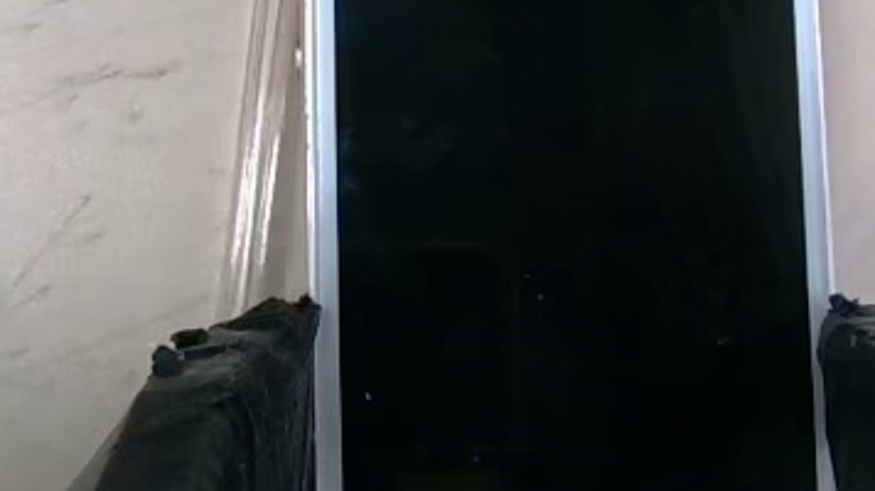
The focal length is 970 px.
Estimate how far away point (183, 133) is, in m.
0.11
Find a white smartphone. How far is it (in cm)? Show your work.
Pixel: (566, 241)
Opposite edges: (310, 266), (829, 254)
Span in the image = √((829 - 310)² + (266 - 254)²) = 519 px
Real span ≈ 5.6 cm
Distance from the camera = focal length · real span / span in the image = 970 · 5.6 / 519 = 10.5 cm
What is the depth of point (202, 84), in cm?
10.6
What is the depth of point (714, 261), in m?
0.10
